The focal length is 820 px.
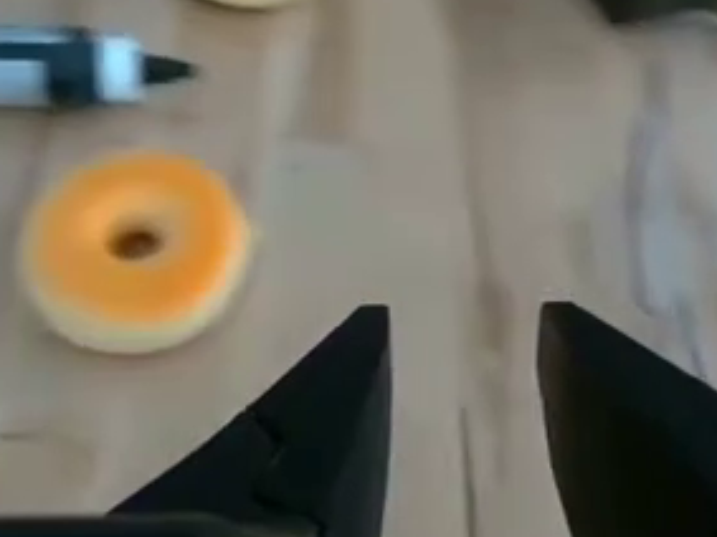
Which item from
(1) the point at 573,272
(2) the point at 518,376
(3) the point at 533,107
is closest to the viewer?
(2) the point at 518,376

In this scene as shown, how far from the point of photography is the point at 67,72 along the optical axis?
33.9 centimetres

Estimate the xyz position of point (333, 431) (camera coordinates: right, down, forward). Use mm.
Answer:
(-2, 14, 73)

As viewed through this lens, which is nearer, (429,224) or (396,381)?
(396,381)

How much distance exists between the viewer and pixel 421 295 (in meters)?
0.34

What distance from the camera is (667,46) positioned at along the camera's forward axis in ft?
1.44

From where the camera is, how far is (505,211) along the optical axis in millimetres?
369

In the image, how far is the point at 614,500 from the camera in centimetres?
7.9

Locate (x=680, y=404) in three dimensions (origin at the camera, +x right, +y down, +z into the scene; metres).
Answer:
(0.030, 0.012, 0.075)

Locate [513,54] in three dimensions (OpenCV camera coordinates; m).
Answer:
(0.081, -0.111, 0.418)

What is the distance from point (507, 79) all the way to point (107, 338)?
0.761 feet

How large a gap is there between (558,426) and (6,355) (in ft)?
0.85

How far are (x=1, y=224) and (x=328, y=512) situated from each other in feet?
0.99

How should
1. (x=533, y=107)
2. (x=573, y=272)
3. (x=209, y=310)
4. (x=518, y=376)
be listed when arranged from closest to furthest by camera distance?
(x=209, y=310)
(x=518, y=376)
(x=573, y=272)
(x=533, y=107)

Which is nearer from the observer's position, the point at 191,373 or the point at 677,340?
the point at 191,373

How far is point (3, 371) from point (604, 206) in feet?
0.85

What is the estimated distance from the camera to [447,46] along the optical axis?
41.5 centimetres

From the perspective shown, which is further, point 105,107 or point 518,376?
point 105,107

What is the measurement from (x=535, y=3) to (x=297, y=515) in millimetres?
426

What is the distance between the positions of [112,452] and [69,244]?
2.95 inches

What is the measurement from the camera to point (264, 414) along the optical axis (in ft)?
0.25

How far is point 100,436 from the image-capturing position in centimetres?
29.8

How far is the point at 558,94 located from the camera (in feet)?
1.34
